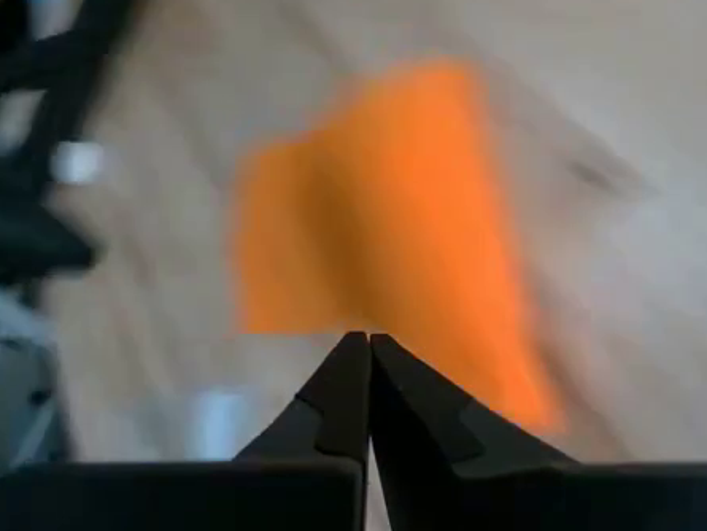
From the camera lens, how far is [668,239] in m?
0.155

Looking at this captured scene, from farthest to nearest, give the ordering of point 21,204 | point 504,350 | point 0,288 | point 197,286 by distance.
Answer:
point 0,288
point 197,286
point 504,350
point 21,204

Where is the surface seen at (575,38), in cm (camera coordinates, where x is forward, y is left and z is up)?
(17.3, -7.3, 7.5)

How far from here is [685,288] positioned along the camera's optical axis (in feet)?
0.496

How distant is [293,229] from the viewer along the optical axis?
0.247 m

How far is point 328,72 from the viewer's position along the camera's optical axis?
0.239 m

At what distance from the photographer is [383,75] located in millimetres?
219

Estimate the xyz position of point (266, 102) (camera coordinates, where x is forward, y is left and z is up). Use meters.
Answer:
(0.264, 0.046, 0.085)

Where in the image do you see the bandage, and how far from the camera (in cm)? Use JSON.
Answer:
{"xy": [391, 217], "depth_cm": 21.2}

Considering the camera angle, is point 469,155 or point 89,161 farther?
point 89,161

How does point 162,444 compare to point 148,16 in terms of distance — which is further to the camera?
point 148,16

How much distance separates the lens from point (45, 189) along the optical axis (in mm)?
436

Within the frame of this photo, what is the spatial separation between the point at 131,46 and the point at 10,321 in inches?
10.40

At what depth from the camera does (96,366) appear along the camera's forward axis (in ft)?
1.187

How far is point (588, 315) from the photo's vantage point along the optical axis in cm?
16.6

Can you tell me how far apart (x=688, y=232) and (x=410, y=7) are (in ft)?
0.444

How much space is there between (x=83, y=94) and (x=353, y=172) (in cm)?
29.2

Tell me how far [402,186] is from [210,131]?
0.139 metres
